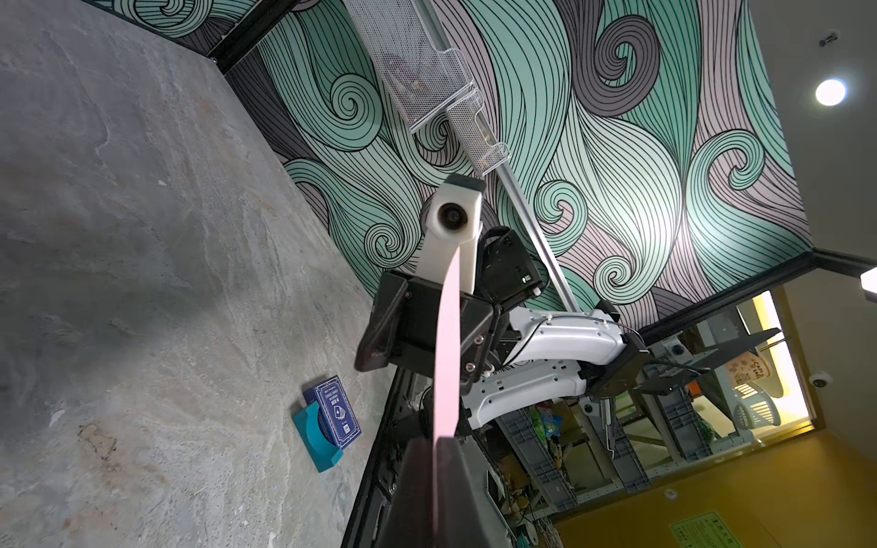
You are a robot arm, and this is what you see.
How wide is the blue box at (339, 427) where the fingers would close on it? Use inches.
2.1
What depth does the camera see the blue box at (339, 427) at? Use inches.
16.8
